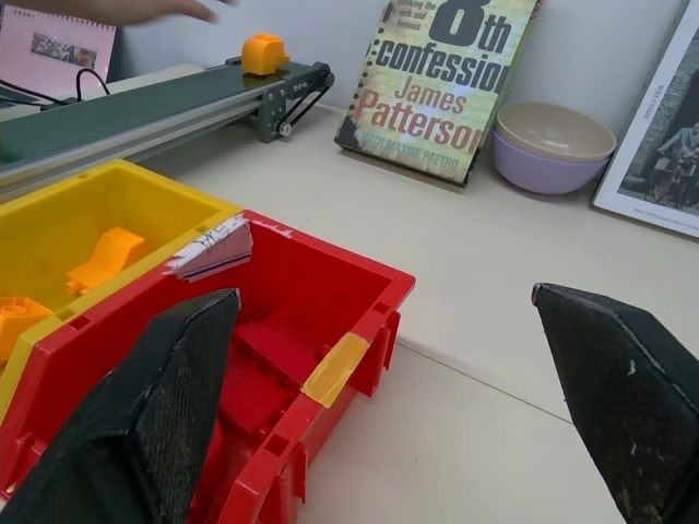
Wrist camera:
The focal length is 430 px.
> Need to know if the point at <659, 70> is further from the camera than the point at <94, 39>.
No.
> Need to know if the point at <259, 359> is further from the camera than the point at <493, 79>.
No.
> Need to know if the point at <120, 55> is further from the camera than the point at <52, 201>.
Yes.
